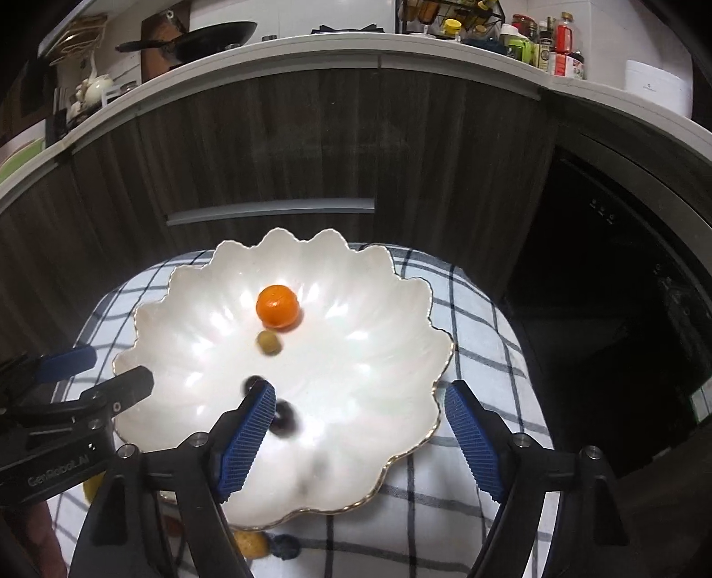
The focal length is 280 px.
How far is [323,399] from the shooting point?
22.1cm

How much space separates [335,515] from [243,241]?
2.244ft

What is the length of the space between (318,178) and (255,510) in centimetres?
60.8

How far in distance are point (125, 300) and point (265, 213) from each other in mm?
407

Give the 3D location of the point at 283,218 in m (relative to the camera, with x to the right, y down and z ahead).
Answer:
(-0.179, -0.175, 0.655)

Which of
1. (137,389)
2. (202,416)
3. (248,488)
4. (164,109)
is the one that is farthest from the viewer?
(164,109)

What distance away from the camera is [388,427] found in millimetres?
182

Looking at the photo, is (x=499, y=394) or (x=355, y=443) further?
(x=499, y=394)

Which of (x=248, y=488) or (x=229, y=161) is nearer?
(x=248, y=488)

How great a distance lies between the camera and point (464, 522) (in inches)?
5.22

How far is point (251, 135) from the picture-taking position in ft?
1.676

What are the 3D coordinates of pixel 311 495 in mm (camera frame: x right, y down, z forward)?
(-29, 129, 137)

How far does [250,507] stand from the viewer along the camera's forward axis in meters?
0.122

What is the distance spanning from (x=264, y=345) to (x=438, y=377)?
157mm

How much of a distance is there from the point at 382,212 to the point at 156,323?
1.781 feet

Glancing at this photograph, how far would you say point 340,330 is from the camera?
0.900 ft

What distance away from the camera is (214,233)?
0.681 metres

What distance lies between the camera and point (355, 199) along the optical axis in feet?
2.051

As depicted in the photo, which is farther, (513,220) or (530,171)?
(513,220)

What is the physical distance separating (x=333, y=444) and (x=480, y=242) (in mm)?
657

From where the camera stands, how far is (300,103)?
1.535ft

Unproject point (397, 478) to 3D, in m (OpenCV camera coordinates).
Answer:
(0.031, 0.141, 0.171)

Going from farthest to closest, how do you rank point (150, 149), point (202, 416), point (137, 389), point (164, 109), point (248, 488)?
point (150, 149), point (164, 109), point (202, 416), point (248, 488), point (137, 389)
